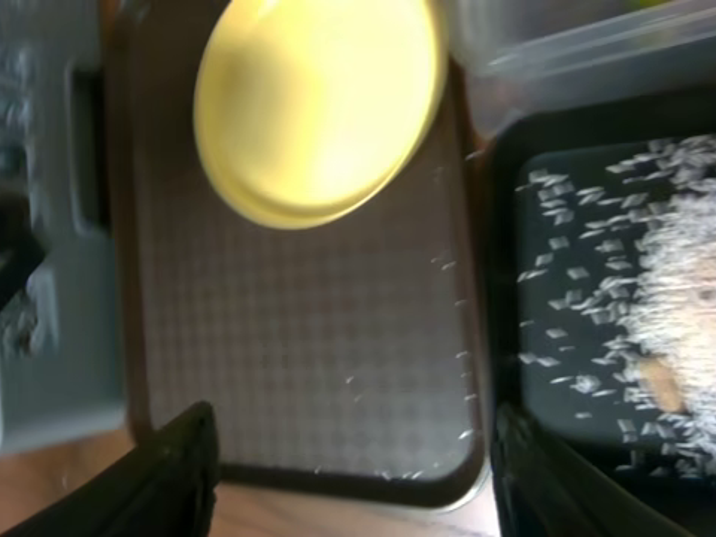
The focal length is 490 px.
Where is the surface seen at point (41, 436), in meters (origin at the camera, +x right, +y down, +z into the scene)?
(-0.242, 0.128, 0.362)

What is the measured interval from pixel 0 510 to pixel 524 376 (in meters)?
0.573

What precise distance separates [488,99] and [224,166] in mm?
190

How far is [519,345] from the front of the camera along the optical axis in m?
0.268

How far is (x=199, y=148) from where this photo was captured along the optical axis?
35.4 centimetres

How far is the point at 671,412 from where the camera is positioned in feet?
0.770

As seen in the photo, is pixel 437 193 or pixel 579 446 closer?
pixel 579 446

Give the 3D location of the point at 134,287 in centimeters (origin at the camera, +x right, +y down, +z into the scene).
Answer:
(-19.1, 1.6, 41.0)

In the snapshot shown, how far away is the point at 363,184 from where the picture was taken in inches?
12.20

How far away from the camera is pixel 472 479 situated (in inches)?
10.84

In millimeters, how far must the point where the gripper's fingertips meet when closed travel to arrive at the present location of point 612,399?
203

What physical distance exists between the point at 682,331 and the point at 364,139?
0.669 ft

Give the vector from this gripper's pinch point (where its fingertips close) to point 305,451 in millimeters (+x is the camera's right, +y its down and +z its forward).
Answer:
(-34, 91, 236)

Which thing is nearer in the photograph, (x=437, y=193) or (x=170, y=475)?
(x=170, y=475)

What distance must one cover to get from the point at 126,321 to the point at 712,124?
426 millimetres

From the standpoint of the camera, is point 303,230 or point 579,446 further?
point 303,230

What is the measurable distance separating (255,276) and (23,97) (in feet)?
0.804

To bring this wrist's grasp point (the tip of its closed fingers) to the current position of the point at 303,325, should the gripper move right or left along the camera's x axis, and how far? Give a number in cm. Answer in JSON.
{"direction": "left", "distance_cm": 3.6}

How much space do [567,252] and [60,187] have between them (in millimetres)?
390

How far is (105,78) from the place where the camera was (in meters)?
0.433

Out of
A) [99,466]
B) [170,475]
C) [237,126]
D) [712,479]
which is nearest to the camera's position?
[170,475]

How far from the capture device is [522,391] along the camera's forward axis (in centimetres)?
26.7

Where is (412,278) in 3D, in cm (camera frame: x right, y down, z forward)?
(3.3, 0.6, 29.7)

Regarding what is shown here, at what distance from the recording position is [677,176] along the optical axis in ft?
0.771

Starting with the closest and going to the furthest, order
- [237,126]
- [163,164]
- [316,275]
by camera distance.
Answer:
1. [316,275]
2. [237,126]
3. [163,164]

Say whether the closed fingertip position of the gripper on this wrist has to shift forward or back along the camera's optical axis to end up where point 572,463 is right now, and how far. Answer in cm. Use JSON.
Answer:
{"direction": "back", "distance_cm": 2.3}

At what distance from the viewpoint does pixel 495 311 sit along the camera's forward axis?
267mm
